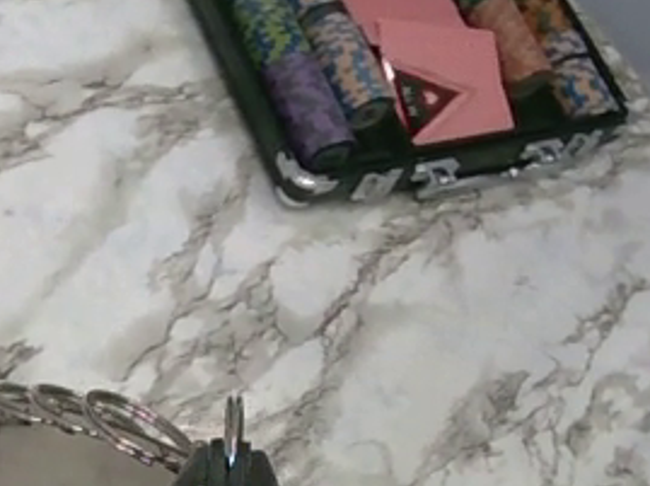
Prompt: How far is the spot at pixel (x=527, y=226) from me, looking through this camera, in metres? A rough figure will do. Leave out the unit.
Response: 0.68

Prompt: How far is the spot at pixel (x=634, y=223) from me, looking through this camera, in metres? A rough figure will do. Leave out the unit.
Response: 0.72

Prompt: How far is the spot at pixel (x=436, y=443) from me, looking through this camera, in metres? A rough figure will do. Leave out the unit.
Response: 0.56

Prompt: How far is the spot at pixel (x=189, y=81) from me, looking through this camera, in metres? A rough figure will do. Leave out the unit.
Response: 0.61

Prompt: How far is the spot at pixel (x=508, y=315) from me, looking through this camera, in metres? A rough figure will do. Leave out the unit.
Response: 0.63

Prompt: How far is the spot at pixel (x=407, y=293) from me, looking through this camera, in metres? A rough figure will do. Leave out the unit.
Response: 0.60

